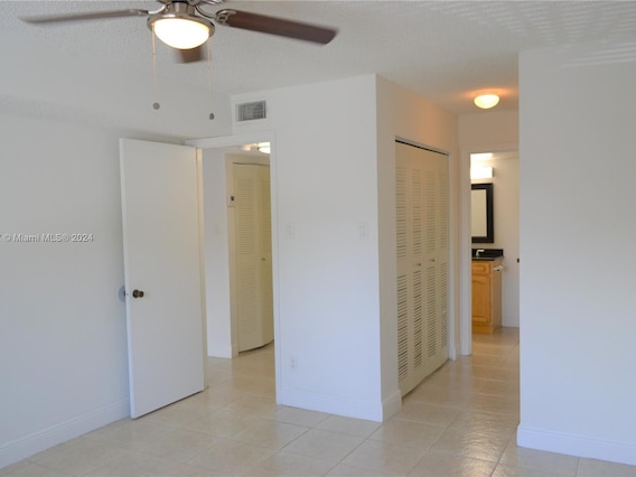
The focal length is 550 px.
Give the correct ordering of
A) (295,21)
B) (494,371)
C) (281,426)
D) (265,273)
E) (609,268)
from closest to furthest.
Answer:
1. (295,21)
2. (609,268)
3. (281,426)
4. (494,371)
5. (265,273)

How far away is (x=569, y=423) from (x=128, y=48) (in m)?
3.41

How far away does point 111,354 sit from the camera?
12.7 ft

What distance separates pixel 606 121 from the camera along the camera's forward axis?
314 cm

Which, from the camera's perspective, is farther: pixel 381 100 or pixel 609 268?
pixel 381 100

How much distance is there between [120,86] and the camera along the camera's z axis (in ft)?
11.6

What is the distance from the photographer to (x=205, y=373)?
463 cm

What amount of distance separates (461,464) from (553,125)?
2.06 metres

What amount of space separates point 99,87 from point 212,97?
3.29ft

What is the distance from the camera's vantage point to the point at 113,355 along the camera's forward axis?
3.89 m

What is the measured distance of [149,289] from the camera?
4.02m

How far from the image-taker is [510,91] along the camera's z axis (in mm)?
4389

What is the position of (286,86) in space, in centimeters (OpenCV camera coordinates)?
(-24, -113, 406)

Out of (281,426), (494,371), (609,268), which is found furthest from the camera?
(494,371)

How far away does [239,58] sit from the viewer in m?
3.32

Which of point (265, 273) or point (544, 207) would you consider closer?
point (544, 207)

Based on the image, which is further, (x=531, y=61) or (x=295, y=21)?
(x=531, y=61)

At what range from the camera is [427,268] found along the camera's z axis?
4.82 metres

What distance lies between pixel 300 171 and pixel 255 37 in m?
1.31

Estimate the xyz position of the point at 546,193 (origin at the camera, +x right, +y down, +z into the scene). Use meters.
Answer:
(1.38, -0.27, 3.31)

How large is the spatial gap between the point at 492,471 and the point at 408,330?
1.48 m

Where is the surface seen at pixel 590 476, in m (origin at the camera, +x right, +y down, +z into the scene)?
(1.49, 1.30, 3.01)

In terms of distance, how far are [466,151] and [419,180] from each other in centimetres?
112
